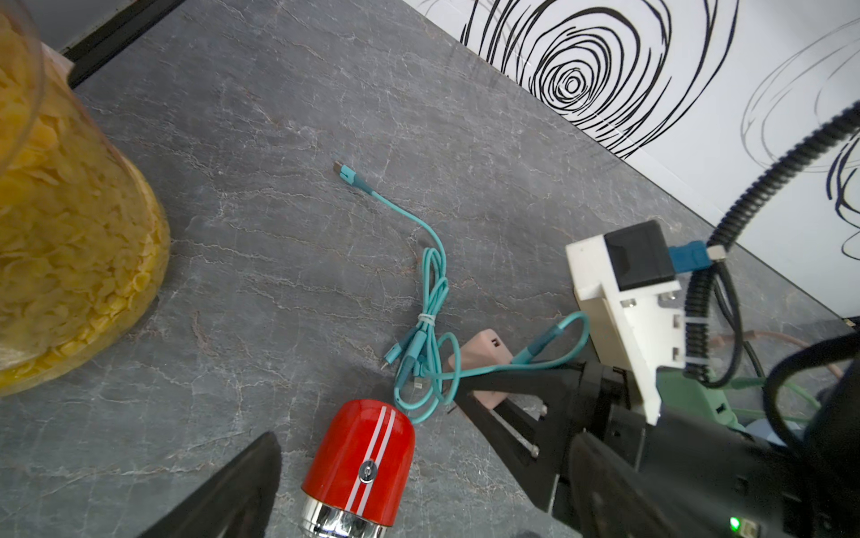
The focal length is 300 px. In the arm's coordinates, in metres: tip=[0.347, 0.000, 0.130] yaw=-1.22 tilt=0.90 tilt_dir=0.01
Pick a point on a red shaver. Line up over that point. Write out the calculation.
Red shaver: pixel (356, 477)
Going straight down, the gripper lands at: (363, 421)
Offset right in the image ~ -0.002 m
Offset up in the image ~ -0.026 m
Image right, in the arm's axes = (cos(yaw), sin(yaw)) = (cos(-1.22), sin(-1.22)) = (0.344, -0.939)
Image up, in the arm's axes = (-sin(yaw), cos(yaw)) = (0.939, 0.344)
Move = offset right * image right + offset up * image up = -0.002 * (0.344, -0.939) + (-0.026) * (0.939, 0.344) = (-0.025, -0.007) m
Goal = tip + move = (0.347, 0.000) + (-0.025, -0.007) = (0.322, -0.007) m
Length of the move = sqrt((-0.025)**2 + (-0.007)**2) = 0.026 m
Lined up already (within 0.02 m)? 0.026 >= 0.02, so no
